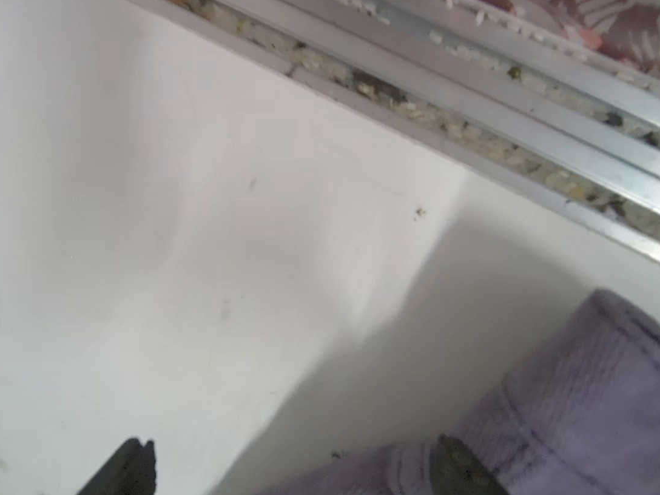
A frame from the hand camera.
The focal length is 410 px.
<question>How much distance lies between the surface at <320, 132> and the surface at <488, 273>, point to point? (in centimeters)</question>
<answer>7 cm</answer>
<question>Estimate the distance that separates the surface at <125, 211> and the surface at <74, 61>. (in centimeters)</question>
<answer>6 cm</answer>
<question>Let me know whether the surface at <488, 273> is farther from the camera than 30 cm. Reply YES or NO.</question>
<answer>NO</answer>
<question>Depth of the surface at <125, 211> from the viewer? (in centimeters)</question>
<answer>14 cm</answer>
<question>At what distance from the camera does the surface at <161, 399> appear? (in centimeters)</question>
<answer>14 cm</answer>
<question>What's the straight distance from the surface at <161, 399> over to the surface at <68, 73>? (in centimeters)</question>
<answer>12 cm</answer>
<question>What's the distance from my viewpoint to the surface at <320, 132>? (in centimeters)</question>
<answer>14 cm</answer>
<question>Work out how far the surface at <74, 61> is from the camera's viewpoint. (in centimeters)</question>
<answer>14 cm</answer>
